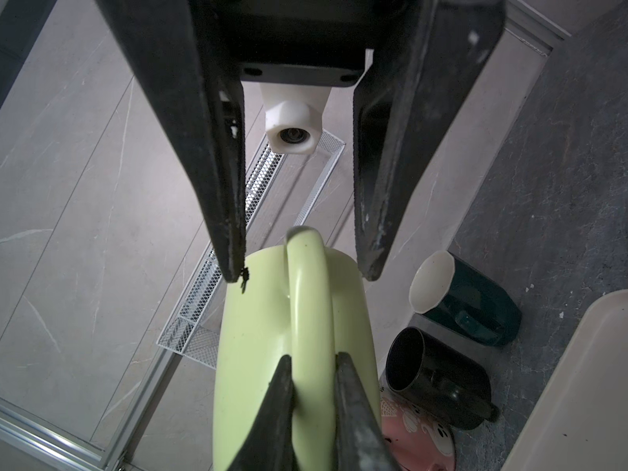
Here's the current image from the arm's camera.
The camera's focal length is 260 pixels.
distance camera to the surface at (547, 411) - 10 inches
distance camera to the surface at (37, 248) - 22 inches
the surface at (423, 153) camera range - 3 inches
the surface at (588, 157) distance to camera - 13 inches
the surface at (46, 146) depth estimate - 21 inches
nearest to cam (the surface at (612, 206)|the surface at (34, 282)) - the surface at (612, 206)
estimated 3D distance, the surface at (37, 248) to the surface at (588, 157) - 38 inches
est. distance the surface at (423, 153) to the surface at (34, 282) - 31 inches
